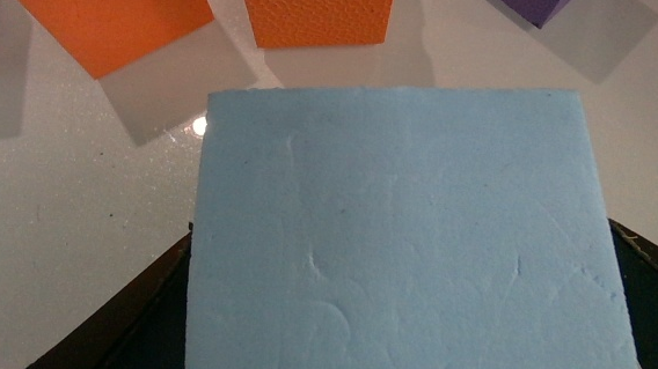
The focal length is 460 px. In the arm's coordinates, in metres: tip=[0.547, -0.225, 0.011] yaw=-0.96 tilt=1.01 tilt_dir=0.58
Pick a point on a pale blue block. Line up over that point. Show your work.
Pale blue block: at (404, 248)
Spot straight below the gripper: (386, 224)
Gap right in the image ≈ -0.002 m
Gap up in the image ≈ -0.013 m
Image right, in the arm's axes = (cos(yaw), sin(yaw)) = (cos(-0.96), sin(-0.96)) = (0.574, -0.819)
Image up, in the arm's axes = (-sin(yaw), cos(yaw)) = (0.819, 0.574)
Move = gap right × image right + gap up × image up = -0.002 × (0.574, -0.819) + (-0.013) × (0.819, 0.574) = (-0.012, -0.006) m
Target = tip + move = (0.547, -0.225) + (-0.012, -0.006) = (0.535, -0.231) m
Length of the move = √((-0.012)² + (-0.006)²) = 0.013 m
Lined up before moving (within 0.02 m)? 0.013 < 0.02, so yes
